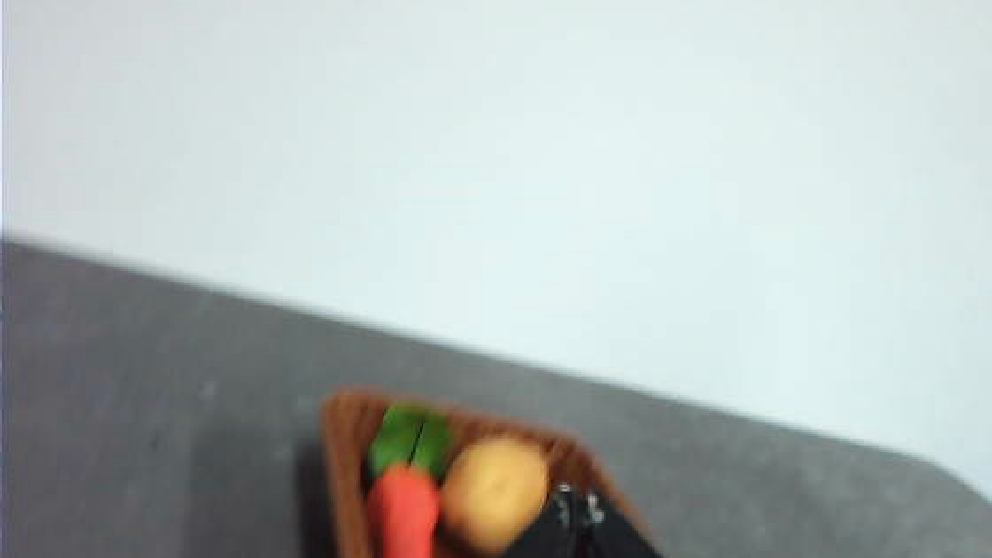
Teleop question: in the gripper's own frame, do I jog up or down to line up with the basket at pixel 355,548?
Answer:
The gripper should go down.
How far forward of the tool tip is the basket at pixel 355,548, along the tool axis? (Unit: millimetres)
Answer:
The basket at pixel 355,548 is 200 millimetres ahead.
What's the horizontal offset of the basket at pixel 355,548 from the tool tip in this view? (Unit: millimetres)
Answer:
Looks like 103 millimetres left.
